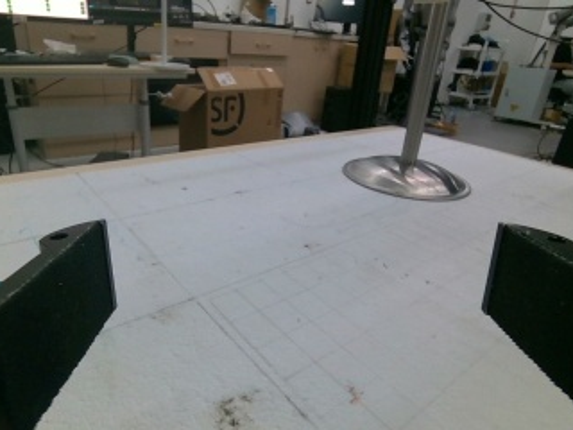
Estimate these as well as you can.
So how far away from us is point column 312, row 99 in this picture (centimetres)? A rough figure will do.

352 centimetres.

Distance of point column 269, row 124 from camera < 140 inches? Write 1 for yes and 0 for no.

1

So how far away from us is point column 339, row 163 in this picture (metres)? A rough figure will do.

It's 0.52 metres away.

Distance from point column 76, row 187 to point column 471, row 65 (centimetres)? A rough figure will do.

About 553 centimetres.

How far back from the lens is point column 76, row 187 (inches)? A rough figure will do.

Maybe 14 inches.

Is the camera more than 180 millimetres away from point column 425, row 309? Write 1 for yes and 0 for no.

1

